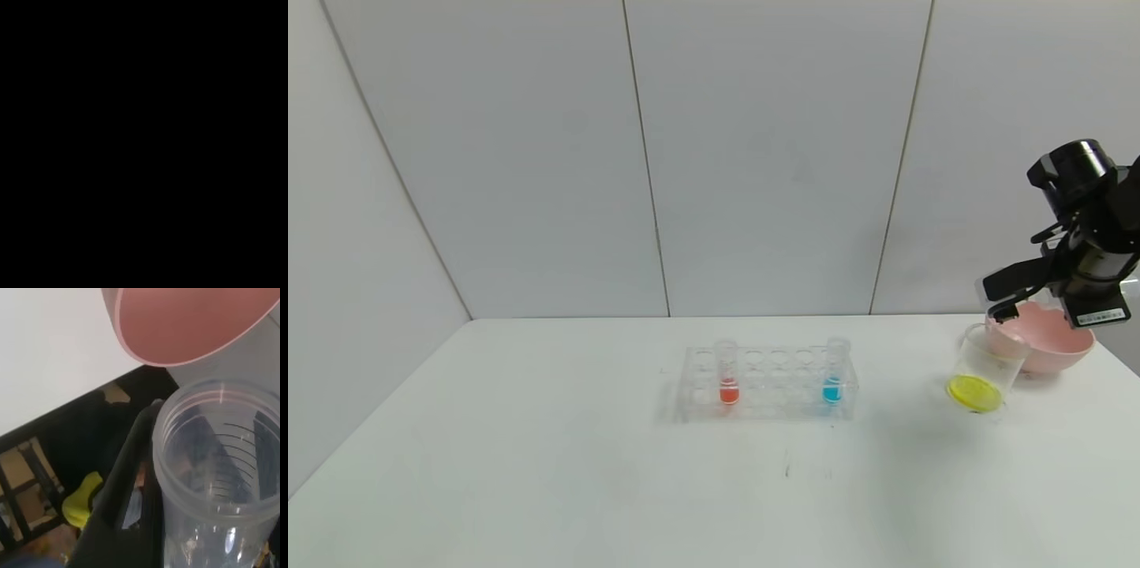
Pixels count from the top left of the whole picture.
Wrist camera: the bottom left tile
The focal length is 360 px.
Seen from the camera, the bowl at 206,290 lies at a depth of 28.1 cm.
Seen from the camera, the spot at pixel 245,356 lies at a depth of 49.5 cm.
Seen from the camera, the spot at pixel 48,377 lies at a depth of 33.8 cm.
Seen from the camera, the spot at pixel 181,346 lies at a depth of 27.4 cm.
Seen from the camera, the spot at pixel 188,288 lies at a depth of 28.2 cm.
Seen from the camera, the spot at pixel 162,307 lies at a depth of 27.7 cm.
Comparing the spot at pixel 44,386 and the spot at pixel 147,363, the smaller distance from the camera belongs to the spot at pixel 147,363.
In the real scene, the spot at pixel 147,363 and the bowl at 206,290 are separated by 8.6 cm, point to point.
